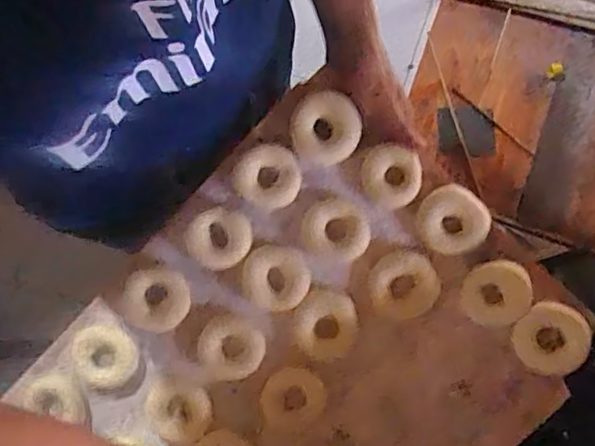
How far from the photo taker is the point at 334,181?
23.96 inches

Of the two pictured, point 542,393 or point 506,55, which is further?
point 506,55

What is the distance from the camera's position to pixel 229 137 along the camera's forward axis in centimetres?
61.8

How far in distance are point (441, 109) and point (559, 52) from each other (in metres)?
0.23

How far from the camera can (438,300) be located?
0.61 m

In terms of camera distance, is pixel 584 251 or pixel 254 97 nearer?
pixel 254 97

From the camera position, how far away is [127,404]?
25.90 inches

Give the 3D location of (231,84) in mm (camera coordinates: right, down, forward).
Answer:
(-64, -134, 571)

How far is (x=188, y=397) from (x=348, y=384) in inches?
6.97

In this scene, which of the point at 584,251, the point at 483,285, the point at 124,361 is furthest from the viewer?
the point at 584,251

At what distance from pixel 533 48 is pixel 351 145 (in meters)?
0.60

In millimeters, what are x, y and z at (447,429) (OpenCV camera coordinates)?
(160, 221, 619)

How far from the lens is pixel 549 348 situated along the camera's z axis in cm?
59.0

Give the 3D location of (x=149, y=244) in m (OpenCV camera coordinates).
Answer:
(-0.159, 0.023, 0.633)

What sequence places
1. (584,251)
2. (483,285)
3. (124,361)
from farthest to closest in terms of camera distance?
(584,251) > (124,361) > (483,285)

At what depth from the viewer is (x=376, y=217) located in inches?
23.78

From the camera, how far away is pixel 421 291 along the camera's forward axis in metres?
0.61

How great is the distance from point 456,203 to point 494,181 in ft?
1.45

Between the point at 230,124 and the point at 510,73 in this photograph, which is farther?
the point at 510,73

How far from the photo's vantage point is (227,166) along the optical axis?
0.62 meters

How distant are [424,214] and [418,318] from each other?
0.362 feet

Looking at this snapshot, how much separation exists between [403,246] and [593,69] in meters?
0.64

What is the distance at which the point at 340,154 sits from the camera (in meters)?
0.60
